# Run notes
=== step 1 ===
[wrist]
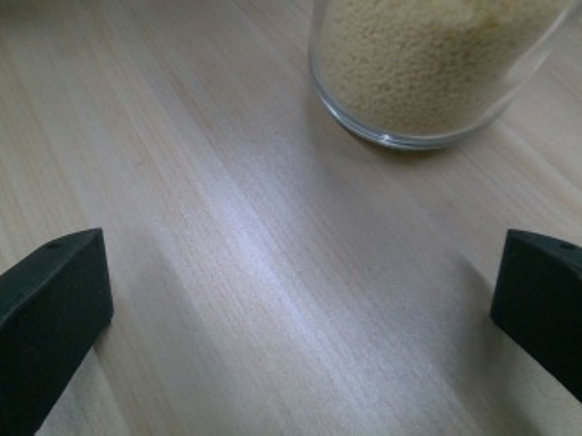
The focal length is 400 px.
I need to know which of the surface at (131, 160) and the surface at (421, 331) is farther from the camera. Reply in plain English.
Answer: Given the surface at (131, 160) and the surface at (421, 331), the farther one from the lens is the surface at (131, 160).
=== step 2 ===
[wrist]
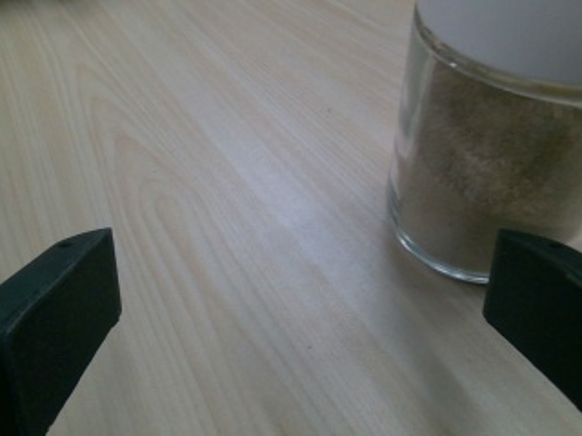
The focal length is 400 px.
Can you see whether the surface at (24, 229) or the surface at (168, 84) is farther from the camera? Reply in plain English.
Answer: Between the surface at (168, 84) and the surface at (24, 229), the one that lies farther from the camera is the surface at (168, 84).
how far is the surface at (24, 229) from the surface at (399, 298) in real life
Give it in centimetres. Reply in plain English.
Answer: Measured in 3D, the distance from the surface at (399, 298) to the surface at (24, 229) is 17.0 cm.
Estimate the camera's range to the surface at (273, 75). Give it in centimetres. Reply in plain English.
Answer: The surface at (273, 75) is at a depth of 23.3 cm.
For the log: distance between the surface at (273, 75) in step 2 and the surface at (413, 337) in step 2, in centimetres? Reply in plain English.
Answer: The vector from the surface at (273, 75) in step 2 to the surface at (413, 337) in step 2 has a length of 16.5 cm.
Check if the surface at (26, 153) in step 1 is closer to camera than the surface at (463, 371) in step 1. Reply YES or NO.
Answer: NO
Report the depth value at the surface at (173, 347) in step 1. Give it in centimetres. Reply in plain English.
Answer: The range from the camera to the surface at (173, 347) in step 1 is 13.1 cm.
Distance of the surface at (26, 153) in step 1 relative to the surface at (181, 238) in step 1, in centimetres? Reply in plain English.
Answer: The distance separating the surface at (181, 238) in step 1 and the surface at (26, 153) in step 1 is roughly 8.0 cm.
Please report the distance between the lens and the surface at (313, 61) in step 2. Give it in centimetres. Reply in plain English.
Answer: Measured from the camera, the surface at (313, 61) in step 2 is 23.7 cm away.
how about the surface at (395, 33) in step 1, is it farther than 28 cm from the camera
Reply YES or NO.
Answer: NO
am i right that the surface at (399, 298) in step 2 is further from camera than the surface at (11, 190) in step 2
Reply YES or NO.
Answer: NO
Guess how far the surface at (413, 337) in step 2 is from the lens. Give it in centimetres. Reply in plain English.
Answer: Seen from the camera, the surface at (413, 337) in step 2 lies at a depth of 13.9 cm.
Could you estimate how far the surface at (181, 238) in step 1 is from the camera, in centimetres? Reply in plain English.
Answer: Measured from the camera, the surface at (181, 238) in step 1 is 15.0 cm away.
